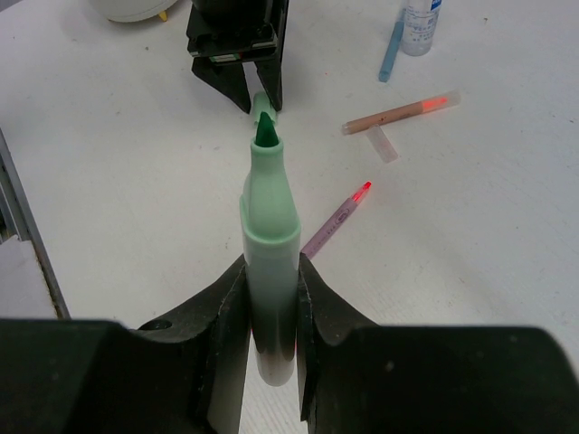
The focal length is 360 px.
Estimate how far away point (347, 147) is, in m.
0.353
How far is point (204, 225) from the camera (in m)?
0.343
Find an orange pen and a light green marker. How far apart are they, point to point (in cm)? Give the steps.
Orange pen: pixel (450, 99), depth ≈ 35.6 cm
Light green marker: pixel (270, 221), depth ≈ 8.4 cm
Gap across the image ≈ 20.9 cm
Depth gap = 35.6 − 8.4 = 27.2 cm
Total distance = √(gap across the image² + depth gap²) = √(20.9² + 27.2²) = 34.3 cm
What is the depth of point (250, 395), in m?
0.278
